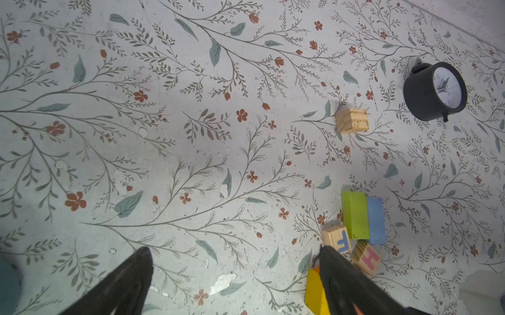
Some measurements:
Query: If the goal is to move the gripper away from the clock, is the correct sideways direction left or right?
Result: left
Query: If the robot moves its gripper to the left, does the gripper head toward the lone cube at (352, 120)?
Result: no
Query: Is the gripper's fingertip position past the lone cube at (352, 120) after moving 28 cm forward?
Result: yes
